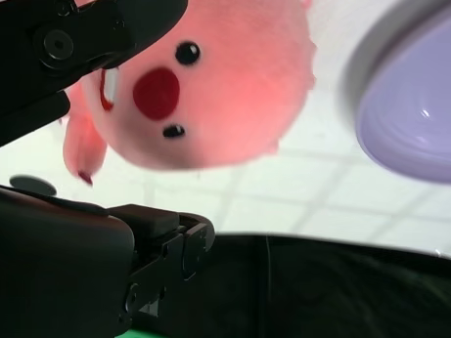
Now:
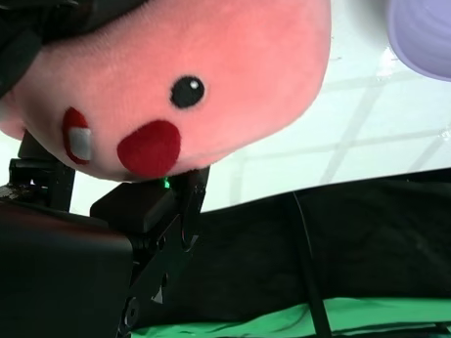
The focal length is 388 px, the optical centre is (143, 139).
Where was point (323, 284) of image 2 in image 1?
[272, 329]
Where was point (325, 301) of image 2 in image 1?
out of view
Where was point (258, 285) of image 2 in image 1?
[214, 316]
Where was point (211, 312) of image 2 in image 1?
[166, 329]
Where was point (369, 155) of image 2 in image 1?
[333, 219]
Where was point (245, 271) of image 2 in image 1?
[205, 300]
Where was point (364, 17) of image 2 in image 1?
[345, 111]
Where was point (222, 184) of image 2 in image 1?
[208, 211]
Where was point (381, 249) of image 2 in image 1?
[331, 312]
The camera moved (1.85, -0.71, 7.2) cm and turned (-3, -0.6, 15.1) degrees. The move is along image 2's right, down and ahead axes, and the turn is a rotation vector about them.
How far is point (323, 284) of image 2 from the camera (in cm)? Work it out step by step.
Match in image 1: (272, 329)
Lens distortion: small
Without the rotation = (272, 329) rotated by (3, 0.6, -15.1) degrees = (315, 266)
Disparity in y = 266 - 284 = -18 px
Pixels from centre = 266 - 139 = 127 px
Depth = (focal length × move down - pixels from centre × move ahead) / disparity = (388 × (-0.71) - 127 × 7.2) / (-18) = (-275.48 - 914.4) / (-18) = -1189.88 / (-18) = 66.1 cm
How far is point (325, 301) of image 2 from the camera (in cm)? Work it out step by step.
Match in image 1: out of view, so can't triangulate
Depth ≈ 64.7 cm
